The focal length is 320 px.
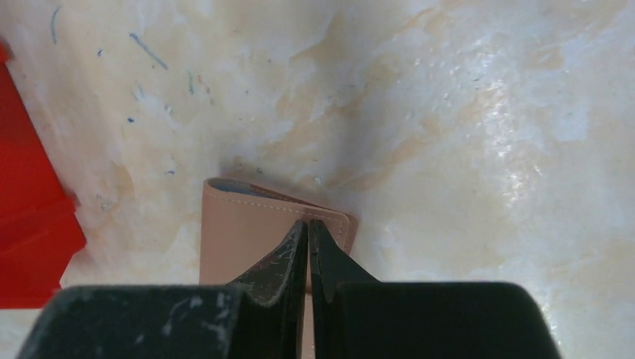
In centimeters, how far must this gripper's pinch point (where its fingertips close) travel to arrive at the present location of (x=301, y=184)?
2.2

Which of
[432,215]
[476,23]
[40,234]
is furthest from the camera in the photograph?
[40,234]

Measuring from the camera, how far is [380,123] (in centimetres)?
14.0

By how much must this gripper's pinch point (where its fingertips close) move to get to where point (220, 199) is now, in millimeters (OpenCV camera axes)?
(-45, -12, 13)

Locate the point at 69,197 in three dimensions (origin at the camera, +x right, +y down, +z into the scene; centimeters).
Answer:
(-15.2, 1.0, 19.6)

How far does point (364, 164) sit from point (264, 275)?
0.265 feet

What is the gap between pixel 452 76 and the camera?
0.417 feet

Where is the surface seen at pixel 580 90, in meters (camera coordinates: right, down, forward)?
(0.097, -0.034, 0.118)

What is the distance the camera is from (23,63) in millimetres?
176

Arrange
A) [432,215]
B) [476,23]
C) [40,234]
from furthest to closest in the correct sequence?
[40,234]
[432,215]
[476,23]

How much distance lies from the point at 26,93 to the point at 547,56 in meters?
0.259

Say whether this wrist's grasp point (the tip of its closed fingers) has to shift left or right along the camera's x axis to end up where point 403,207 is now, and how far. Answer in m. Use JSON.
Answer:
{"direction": "right", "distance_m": 0.044}

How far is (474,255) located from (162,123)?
0.550 feet

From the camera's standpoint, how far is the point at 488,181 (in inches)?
5.42

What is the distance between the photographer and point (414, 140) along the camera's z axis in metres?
0.139

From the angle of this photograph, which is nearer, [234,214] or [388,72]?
[388,72]

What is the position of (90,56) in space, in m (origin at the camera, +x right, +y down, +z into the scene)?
(-0.117, -0.064, 0.164)

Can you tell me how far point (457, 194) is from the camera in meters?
0.143

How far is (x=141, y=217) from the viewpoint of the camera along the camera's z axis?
0.636 ft

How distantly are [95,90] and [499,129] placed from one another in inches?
7.79

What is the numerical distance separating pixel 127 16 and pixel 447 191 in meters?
0.169

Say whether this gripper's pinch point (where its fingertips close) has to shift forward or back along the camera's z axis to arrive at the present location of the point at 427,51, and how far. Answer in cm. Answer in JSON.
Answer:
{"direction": "back", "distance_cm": 2.3}

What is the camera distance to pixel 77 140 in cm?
18.6

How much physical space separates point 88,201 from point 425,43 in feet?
0.691

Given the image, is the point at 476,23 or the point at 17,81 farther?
the point at 17,81

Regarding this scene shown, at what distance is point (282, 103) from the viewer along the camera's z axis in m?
0.148

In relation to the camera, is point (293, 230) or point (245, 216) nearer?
point (293, 230)
